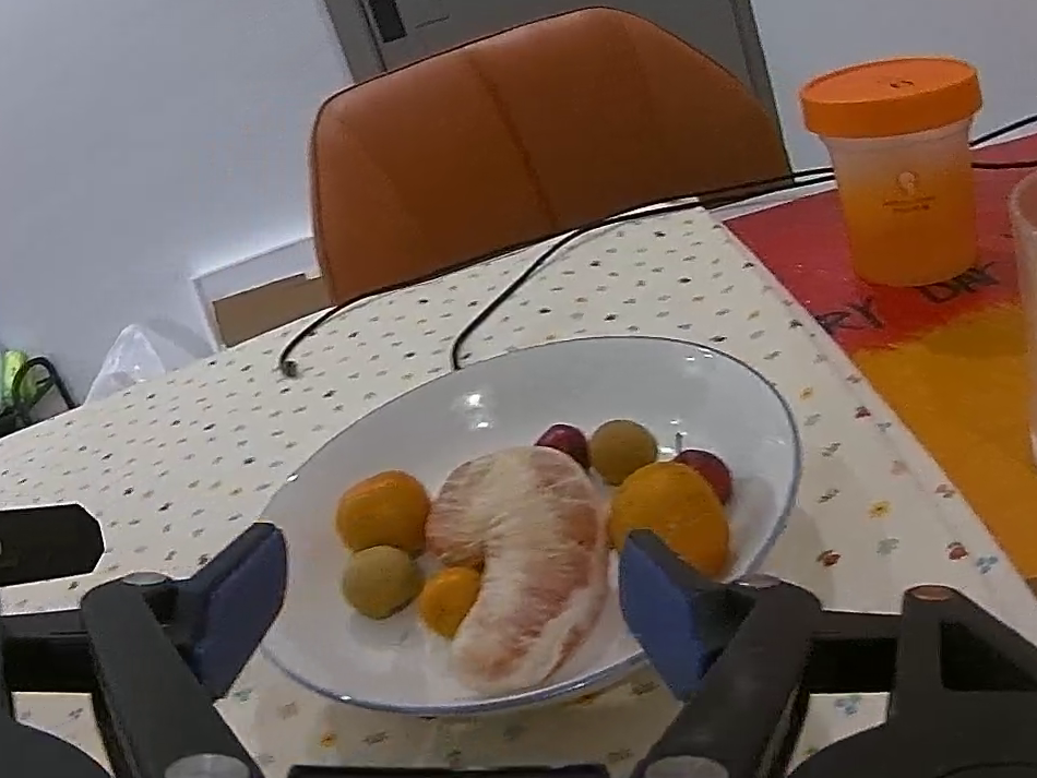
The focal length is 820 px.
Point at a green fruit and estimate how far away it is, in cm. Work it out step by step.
Pixel: (380, 578)
Endpoints: (347, 601), (411, 558)
Size in pixels = sqrt((411 - 347)^2 + (601 - 558)^2) = 77 px
Physical size: about 2.9 cm
Depth = focal length * physical size / size in pixels = 820 * 2.9 / 77 = 30.9 cm
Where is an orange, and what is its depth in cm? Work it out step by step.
Pixel: (385, 510)
Endpoints: (337, 509), (427, 514)
Size in pixels = sqrt((427 - 337)^2 + (514 - 509)^2) = 90 px
Physical size: about 3.6 cm
Depth = focal length * physical size / size in pixels = 820 * 3.6 / 90 = 32.8 cm
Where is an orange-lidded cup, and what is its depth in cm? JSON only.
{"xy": [895, 120], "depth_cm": 34.0}
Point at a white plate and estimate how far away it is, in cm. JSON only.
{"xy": [677, 386], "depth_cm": 32.3}
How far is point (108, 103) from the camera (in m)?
1.693
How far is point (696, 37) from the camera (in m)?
1.624
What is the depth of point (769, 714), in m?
0.066
